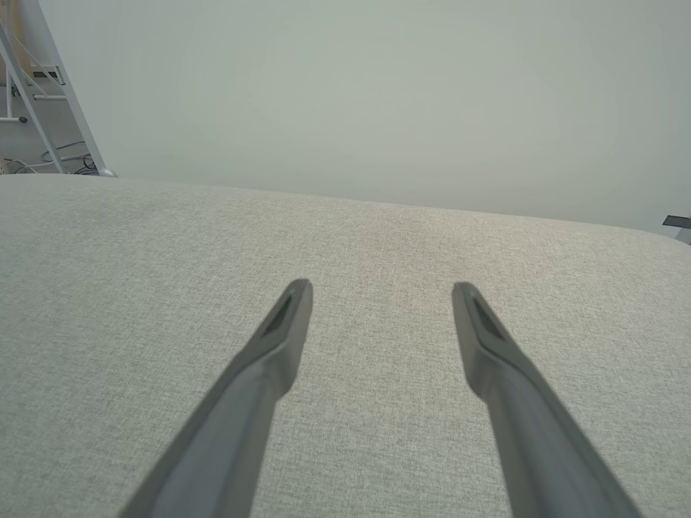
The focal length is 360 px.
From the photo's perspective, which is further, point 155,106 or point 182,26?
point 155,106

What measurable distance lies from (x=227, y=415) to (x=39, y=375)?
26.4 cm

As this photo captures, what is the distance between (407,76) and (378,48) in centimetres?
6.0

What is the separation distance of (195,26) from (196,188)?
29.6 cm

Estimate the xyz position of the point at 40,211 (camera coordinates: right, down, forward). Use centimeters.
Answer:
(-35.4, -5.6, 42.2)

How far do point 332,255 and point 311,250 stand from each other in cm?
2.2

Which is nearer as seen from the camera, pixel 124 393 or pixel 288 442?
pixel 288 442

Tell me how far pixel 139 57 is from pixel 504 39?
608 mm

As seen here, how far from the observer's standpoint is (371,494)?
0.19 meters

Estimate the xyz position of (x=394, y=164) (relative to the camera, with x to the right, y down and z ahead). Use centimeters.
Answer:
(8.8, -17.0, 63.0)

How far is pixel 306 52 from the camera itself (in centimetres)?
55.4

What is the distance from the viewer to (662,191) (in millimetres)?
546

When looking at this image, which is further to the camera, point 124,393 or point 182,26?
point 182,26

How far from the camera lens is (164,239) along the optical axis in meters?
0.37

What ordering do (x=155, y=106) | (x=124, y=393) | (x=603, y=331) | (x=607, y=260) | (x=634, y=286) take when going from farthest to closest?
(x=155, y=106) → (x=607, y=260) → (x=634, y=286) → (x=603, y=331) → (x=124, y=393)

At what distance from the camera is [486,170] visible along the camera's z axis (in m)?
0.60

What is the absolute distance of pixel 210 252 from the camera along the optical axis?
34.8cm

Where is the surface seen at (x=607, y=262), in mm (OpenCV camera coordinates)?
(275, 3, 349)

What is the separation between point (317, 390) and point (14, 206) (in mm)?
454

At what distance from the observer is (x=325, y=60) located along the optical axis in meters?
0.55

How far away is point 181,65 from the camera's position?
619mm

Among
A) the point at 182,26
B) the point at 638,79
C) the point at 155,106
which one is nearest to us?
the point at 638,79

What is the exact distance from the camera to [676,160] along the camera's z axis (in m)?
0.51
